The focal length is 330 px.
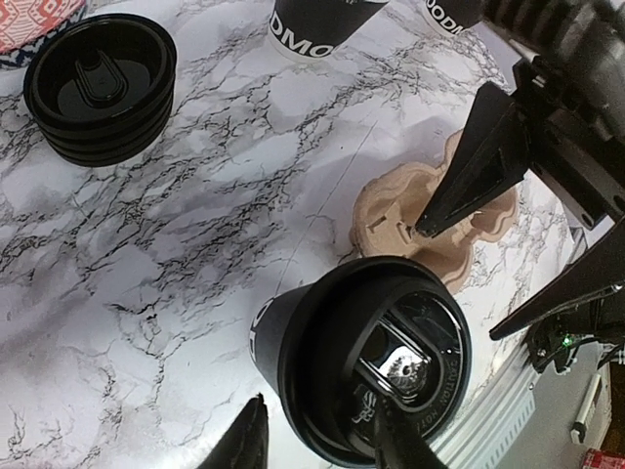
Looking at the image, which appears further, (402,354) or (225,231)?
(225,231)

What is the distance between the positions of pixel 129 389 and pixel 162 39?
0.686ft

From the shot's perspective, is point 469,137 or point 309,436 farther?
point 469,137

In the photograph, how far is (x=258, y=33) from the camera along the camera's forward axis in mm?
244

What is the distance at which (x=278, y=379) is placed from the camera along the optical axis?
0.105 metres

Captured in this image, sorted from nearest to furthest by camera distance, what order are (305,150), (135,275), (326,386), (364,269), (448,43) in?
(326,386), (364,269), (135,275), (305,150), (448,43)

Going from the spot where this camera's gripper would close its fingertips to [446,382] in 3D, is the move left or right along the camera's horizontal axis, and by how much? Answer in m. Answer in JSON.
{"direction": "right", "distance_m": 0.050}

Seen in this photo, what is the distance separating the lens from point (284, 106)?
9.62 inches

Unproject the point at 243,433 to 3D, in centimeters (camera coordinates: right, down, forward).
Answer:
(-1.9, 4.8, 7.1)

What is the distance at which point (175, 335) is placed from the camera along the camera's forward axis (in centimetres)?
18.6

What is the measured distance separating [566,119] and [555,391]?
1.552 feet

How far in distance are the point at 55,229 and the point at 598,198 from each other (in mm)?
304

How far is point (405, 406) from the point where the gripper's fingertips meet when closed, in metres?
0.035

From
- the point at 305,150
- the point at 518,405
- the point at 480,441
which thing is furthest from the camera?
the point at 518,405

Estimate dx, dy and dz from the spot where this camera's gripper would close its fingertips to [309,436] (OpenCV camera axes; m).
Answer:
(-0.004, 0.014, 0.008)

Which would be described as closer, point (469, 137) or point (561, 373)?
point (469, 137)

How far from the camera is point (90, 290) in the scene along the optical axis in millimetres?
166

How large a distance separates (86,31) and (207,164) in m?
0.123

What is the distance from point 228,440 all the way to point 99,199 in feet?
0.576

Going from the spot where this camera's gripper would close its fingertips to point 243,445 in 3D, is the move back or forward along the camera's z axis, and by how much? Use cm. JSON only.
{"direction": "back", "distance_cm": 2.6}

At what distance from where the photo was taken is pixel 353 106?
0.274 metres

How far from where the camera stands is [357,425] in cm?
9.9

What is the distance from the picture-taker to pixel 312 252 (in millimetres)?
235

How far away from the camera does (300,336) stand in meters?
0.107

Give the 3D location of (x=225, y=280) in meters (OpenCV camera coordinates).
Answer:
(-0.060, 0.026, 0.205)

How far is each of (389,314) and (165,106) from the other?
0.158m

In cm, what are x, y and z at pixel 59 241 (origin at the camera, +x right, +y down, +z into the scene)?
(-16.1, 0.0, 16.1)
